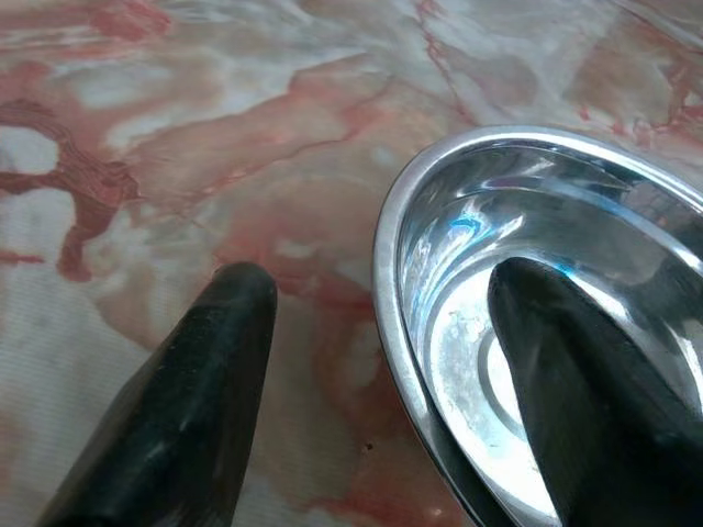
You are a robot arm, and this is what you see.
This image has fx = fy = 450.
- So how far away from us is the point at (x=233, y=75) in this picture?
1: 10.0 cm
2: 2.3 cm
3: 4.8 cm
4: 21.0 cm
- 4: 21.0 cm
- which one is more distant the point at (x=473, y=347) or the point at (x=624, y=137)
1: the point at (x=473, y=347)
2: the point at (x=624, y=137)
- 2: the point at (x=624, y=137)
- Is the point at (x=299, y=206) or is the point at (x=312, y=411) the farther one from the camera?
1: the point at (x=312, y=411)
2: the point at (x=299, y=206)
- 2: the point at (x=299, y=206)
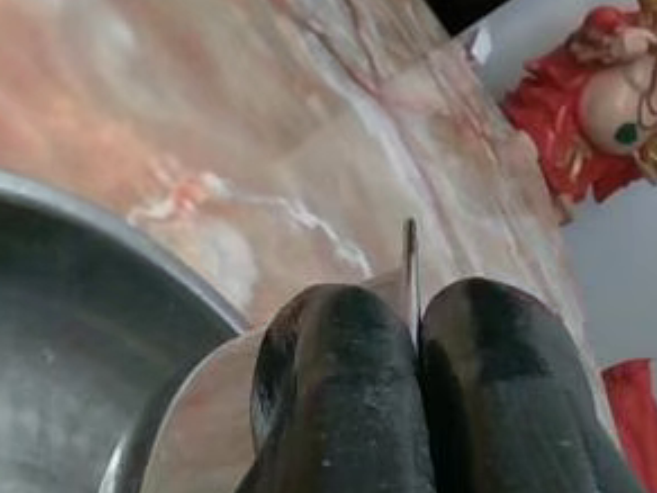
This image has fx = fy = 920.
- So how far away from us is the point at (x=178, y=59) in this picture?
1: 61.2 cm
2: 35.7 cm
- 2: 35.7 cm
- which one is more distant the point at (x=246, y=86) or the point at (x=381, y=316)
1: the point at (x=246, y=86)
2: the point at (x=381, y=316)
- 1: the point at (x=246, y=86)
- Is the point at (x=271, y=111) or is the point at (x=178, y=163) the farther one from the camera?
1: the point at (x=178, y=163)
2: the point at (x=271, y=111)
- 2: the point at (x=271, y=111)
